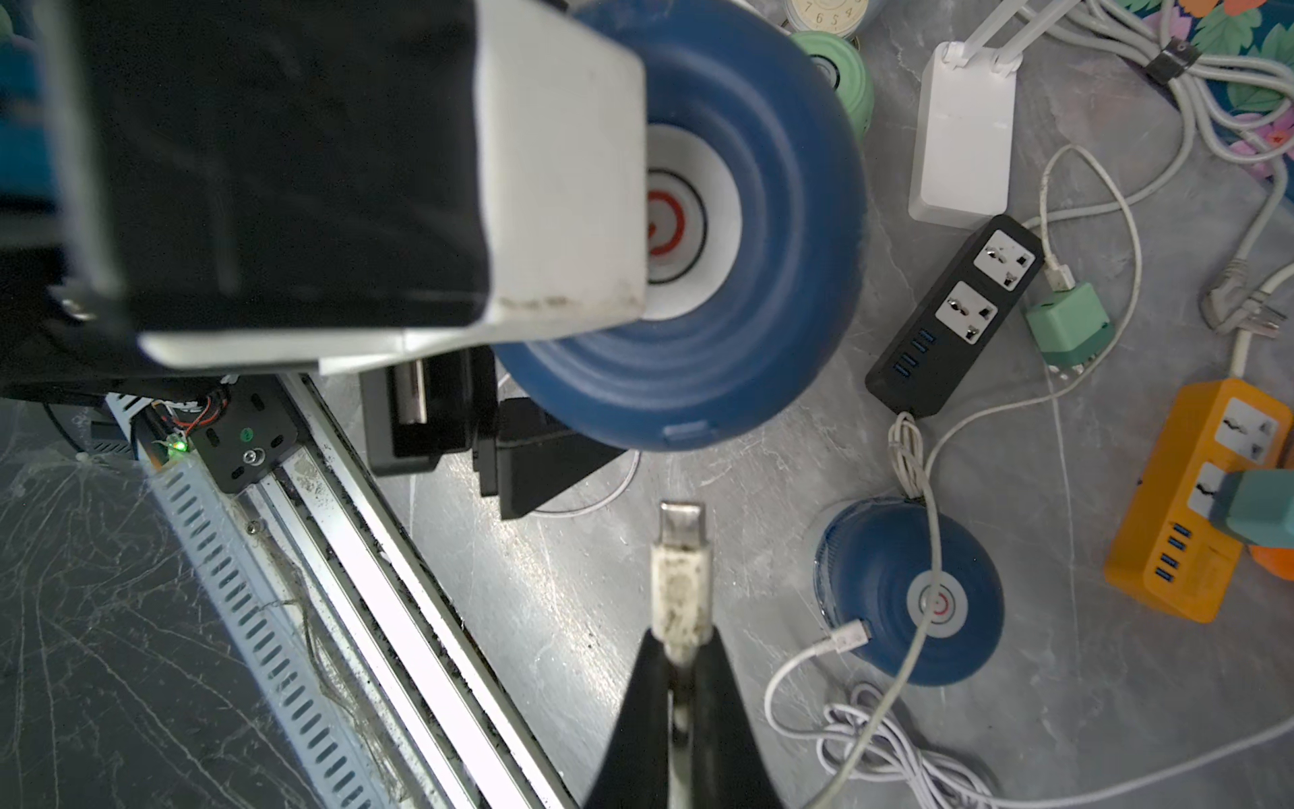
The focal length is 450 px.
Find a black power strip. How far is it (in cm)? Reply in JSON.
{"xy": [951, 314], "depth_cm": 33.1}
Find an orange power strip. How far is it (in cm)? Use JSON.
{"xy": [1191, 505], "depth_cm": 30.7}
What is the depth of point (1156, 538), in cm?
30.4
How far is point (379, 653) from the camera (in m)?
0.335
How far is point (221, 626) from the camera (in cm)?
34.0
